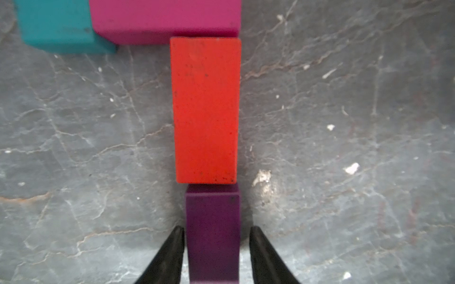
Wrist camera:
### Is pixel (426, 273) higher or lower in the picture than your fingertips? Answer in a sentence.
Pixel (426, 273) is lower in the picture.

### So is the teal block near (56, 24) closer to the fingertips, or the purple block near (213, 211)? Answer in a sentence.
Of the purple block near (213, 211) and the teal block near (56, 24), the fingertips are closer to the purple block.

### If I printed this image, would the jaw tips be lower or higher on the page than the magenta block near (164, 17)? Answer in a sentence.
In the image, the jaw tips appear lower than the magenta block near (164, 17).

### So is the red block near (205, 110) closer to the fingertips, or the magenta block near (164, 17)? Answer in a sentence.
Of the magenta block near (164, 17) and the red block near (205, 110), the fingertips are closer to the red block.

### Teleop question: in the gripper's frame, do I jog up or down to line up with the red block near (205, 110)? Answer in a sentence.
In the gripper's frame, pointing straight at the red block near (205, 110) requires the gripper to move up.

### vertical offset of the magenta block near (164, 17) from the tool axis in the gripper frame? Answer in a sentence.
In the tool frame, the vertical correction needed to align with the magenta block near (164, 17) is 101 mm up.

